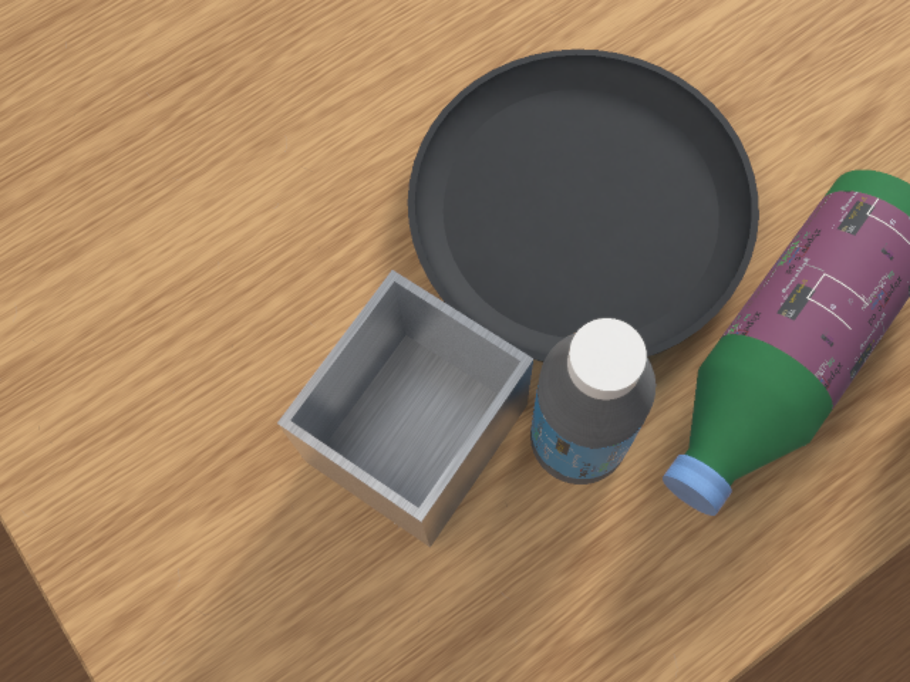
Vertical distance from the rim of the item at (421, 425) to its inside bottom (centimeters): 7.6
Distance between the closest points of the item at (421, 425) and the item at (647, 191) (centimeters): 1.5
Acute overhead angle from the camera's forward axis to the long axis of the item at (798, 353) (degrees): 42
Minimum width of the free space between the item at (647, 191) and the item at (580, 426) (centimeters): 0.8
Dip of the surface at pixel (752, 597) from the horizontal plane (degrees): 0
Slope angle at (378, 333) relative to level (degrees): 90
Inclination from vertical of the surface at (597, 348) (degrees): 90
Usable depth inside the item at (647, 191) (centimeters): 1.2
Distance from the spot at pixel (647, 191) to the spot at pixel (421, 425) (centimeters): 18.1
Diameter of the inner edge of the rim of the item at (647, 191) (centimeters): 18.0
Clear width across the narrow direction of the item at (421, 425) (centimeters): 7.0
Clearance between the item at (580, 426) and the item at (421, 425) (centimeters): 0.6
